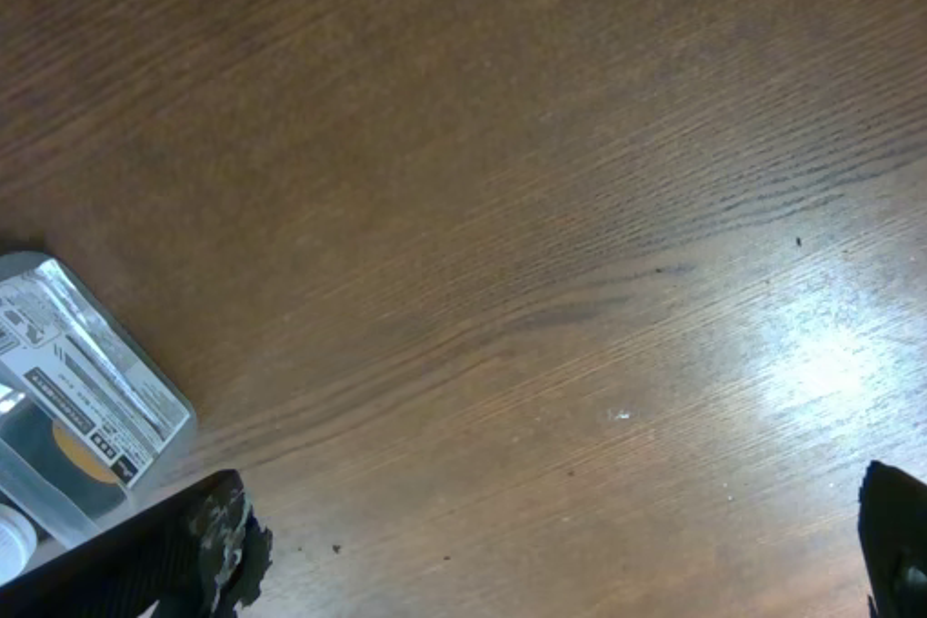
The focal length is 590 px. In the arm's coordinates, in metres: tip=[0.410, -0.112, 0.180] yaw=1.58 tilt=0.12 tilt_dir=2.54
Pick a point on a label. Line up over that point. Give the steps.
Label: at (66, 391)
Going straight down, the gripper lands at: (507, 231)
Gap right in the picture ≈ -0.171 m
Gap up in the picture ≈ -0.047 m
Picture right, in the arm's axes = (cos(yaw), sin(yaw)) = (cos(1.58), sin(1.58)) = (-0.009, 1.000)
Picture up, in the arm's axes = (-sin(yaw), cos(yaw)) = (-1.000, -0.009)
Move = gap right * picture right + gap up * picture up = -0.171 * (-0.009, 1.000) + (-0.047) * (-1.000, -0.009) = (0.049, -0.171) m
New position = tip + move = (0.410, -0.112) + (0.049, -0.171) = (0.459, -0.283) m
Length of the move = sqrt(0.049^2 + (-0.171)^2) = 0.178 m
Lined up already (within 0.02 m)? 0.178 >= 0.02, so no
